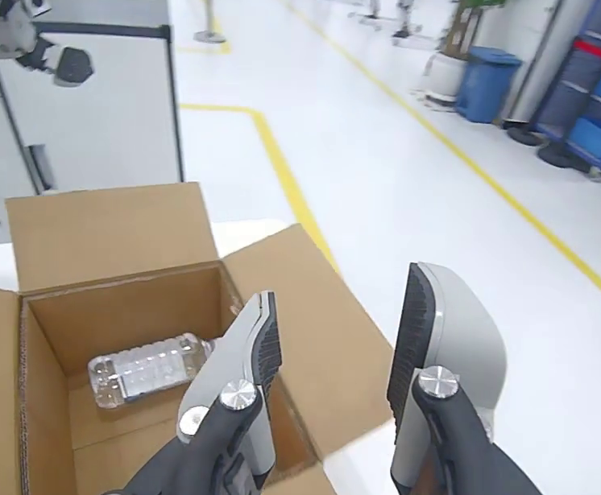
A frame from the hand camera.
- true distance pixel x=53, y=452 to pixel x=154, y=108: 0.814 m
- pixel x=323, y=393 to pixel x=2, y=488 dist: 0.265 m
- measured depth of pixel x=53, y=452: 0.410 m
